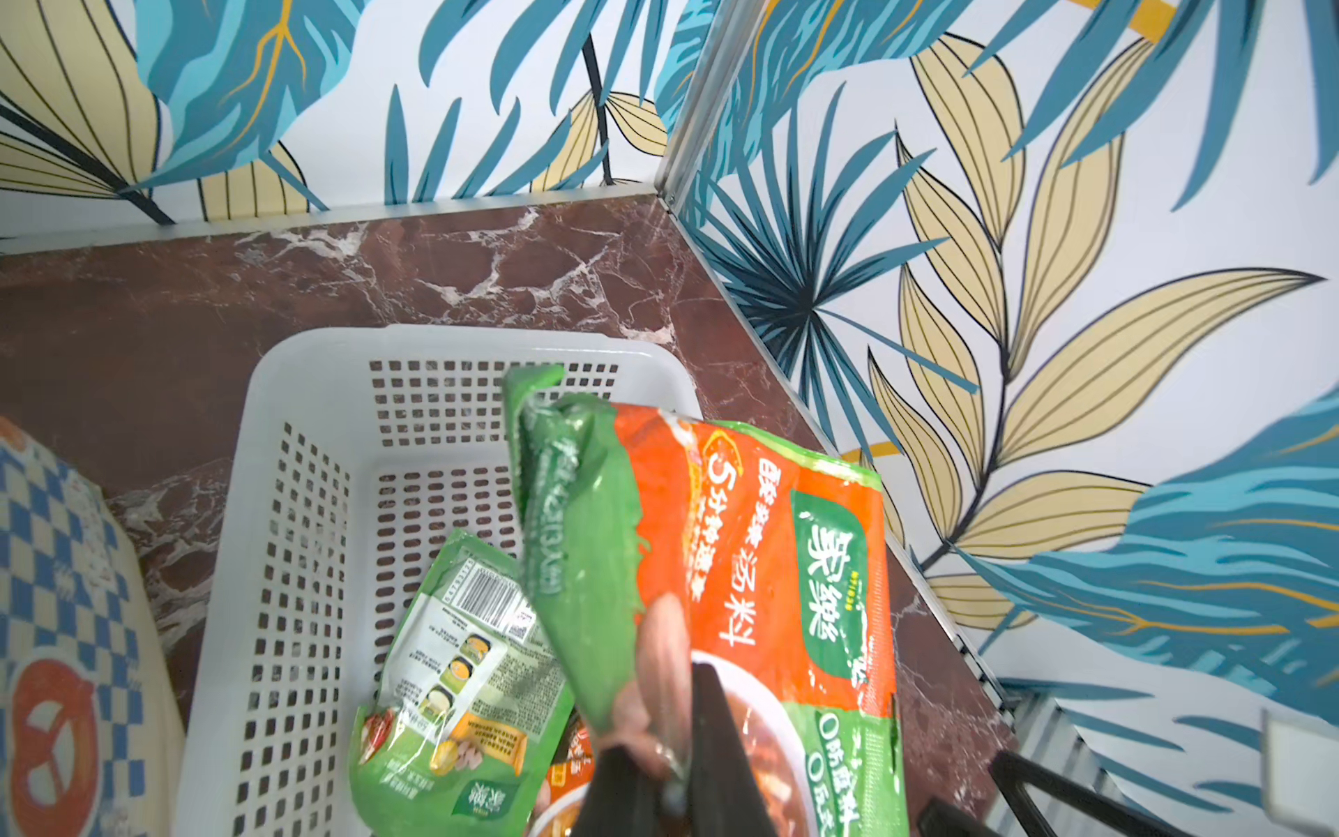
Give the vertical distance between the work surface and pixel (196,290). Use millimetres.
0
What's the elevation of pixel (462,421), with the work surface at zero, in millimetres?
50
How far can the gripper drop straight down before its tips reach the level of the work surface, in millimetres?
275
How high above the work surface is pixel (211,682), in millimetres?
104
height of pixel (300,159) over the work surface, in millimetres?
31
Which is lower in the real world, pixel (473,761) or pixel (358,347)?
pixel (473,761)
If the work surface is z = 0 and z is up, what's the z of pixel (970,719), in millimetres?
0
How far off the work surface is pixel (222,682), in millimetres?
103
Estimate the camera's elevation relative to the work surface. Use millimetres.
375
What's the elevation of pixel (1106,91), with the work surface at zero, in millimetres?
331
